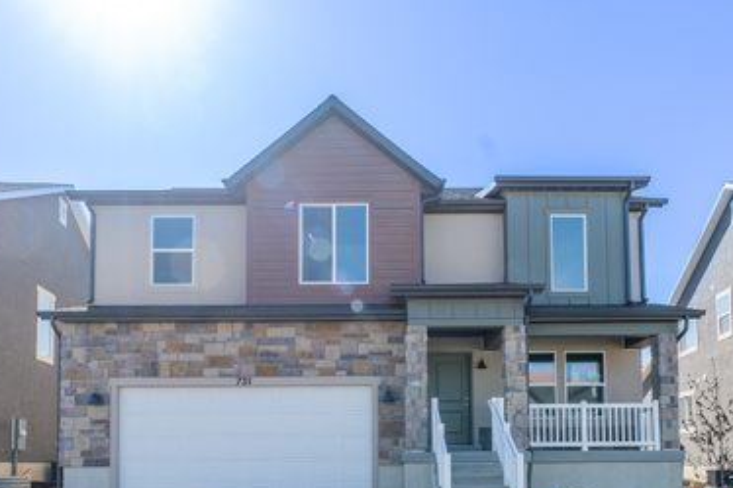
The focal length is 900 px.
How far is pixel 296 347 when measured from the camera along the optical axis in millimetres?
15059

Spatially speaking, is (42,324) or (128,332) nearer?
(128,332)

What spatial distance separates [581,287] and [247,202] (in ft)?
21.0

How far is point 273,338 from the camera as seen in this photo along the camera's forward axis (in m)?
15.1

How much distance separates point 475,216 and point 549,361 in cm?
318

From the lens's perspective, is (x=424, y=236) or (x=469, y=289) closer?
(x=469, y=289)

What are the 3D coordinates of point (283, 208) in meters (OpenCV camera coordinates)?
(-1.48, -0.62, 16.19)

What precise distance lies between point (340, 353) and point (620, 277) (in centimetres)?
574

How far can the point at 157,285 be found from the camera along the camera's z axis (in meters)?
16.5

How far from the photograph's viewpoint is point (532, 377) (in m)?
17.3

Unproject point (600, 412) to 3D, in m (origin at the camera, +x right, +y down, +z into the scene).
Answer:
(4.08, 2.93, 15.54)

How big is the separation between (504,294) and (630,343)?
4297 mm

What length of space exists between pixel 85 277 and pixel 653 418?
55.8 feet

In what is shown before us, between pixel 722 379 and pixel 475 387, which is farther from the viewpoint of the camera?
pixel 722 379

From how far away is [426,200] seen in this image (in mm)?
16842

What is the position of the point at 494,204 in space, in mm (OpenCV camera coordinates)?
(2447, -738, 17259)

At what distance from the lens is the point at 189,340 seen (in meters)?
15.1

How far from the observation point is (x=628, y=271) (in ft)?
56.0

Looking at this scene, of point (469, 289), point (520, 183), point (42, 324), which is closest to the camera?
point (469, 289)

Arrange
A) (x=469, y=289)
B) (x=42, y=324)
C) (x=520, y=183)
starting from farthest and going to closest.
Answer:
(x=42, y=324) → (x=520, y=183) → (x=469, y=289)

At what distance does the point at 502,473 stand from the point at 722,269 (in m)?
13.0

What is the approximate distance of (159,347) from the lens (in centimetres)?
1506

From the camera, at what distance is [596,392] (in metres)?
17.4
